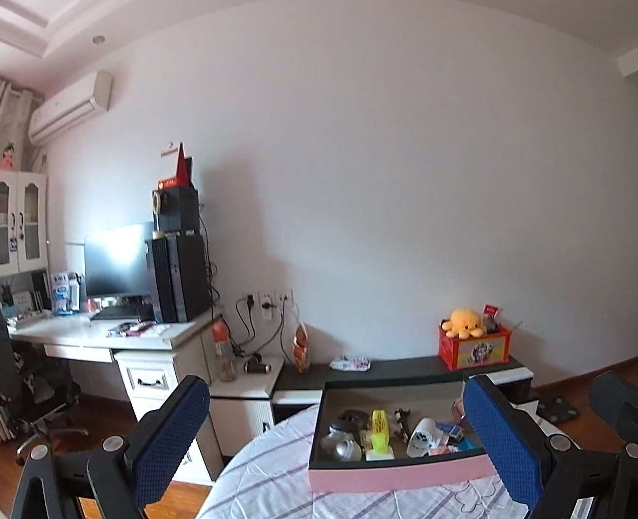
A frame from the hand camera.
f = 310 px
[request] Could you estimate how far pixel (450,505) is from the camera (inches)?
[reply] Pixel (450,505) sits about 10.5 in away.
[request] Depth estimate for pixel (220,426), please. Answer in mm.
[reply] The camera is 1174 mm from pixel (220,426).
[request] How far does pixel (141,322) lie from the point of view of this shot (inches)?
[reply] 47.4 in, roughly.
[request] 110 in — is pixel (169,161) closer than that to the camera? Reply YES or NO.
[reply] YES
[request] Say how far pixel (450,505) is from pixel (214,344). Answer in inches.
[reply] Roughly 48.3 in.
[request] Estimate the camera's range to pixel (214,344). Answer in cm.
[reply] Approximately 130.9 cm.
